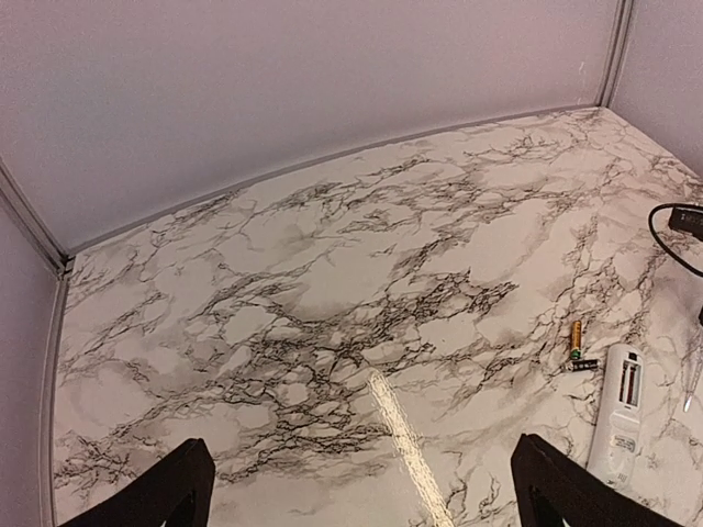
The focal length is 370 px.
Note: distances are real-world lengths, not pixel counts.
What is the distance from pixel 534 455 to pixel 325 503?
23.5cm

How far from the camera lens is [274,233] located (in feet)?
1.512

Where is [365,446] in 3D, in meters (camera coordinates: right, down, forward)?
(0.006, 0.146, 0.287)

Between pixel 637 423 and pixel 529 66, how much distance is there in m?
0.640

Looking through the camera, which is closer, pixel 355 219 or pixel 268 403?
pixel 268 403

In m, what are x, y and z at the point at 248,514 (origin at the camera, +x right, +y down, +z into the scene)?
(-0.090, 0.200, 0.251)

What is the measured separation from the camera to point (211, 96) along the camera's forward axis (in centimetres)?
45.2

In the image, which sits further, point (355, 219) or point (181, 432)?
point (355, 219)

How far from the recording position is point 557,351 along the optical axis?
32.4cm

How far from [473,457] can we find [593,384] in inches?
5.52

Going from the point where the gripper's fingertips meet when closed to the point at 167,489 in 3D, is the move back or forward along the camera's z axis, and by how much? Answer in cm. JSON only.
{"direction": "back", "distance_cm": 2.4}

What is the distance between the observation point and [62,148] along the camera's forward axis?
1.311ft

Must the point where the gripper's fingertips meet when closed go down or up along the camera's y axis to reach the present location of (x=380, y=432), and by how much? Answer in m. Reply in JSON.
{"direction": "down", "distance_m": 0.083}

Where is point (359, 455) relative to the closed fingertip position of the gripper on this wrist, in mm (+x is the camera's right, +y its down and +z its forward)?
(0, 99, 189)

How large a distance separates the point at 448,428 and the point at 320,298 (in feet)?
0.614

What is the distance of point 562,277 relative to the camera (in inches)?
14.98

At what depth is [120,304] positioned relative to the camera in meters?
0.405

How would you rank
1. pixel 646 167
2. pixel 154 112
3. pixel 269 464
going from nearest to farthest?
pixel 269 464, pixel 154 112, pixel 646 167

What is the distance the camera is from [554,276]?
15.07 inches

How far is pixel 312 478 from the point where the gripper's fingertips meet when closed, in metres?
0.216

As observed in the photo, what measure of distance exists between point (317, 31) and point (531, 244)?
0.402 meters

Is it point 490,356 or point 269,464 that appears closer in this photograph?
point 269,464

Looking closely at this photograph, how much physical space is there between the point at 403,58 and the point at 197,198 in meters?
0.395

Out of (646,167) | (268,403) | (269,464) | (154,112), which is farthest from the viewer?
(646,167)

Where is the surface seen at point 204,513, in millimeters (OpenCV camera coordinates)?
(-44, 70, 85)

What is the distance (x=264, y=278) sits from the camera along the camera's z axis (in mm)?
414

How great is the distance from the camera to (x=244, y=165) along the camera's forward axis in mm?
549
